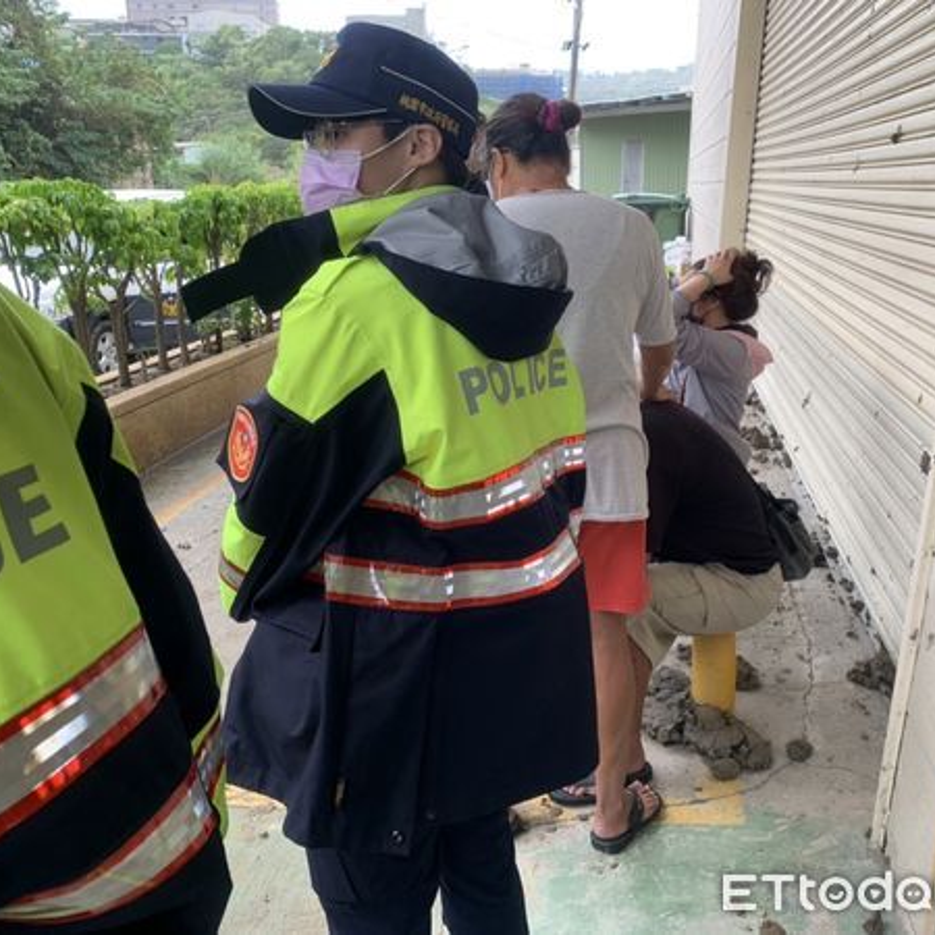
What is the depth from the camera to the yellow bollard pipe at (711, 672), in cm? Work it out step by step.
Opposite edges: (720, 634), (720, 711)
Actual size across the line of sight ~ 26.1 cm
Apparent size = 711 - 634 = 77 px
Focal length ~ 880 px
Distance from the camera = focal length * actual size / apparent size = 880 * 26.1 / 77 = 298.3 cm
